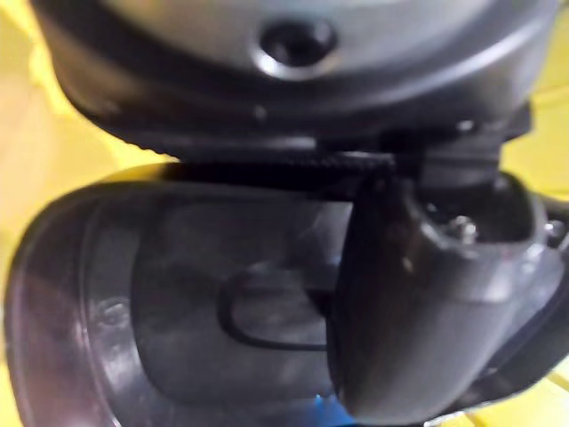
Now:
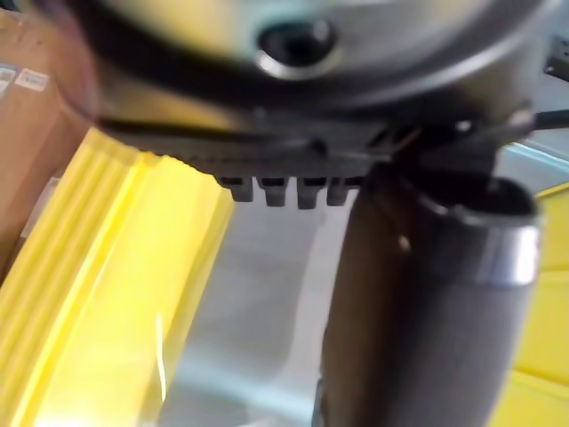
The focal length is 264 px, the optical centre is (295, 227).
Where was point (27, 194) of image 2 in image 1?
out of view
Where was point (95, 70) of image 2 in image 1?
moved
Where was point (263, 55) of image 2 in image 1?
moved
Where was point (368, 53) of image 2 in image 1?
moved
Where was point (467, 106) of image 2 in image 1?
on the gripper
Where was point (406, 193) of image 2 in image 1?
on the gripper
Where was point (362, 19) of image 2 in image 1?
moved
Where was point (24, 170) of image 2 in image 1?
out of view
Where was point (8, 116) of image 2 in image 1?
out of view
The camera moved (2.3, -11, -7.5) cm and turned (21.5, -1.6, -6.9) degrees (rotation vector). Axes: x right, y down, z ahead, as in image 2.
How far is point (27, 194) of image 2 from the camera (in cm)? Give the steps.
In image 1: out of view, so can't triangulate
Depth by eye ≈ 37.0 cm
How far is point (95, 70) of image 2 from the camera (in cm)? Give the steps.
In image 1: it moved, so can't triangulate
Depth by eye ≈ 4.4 cm
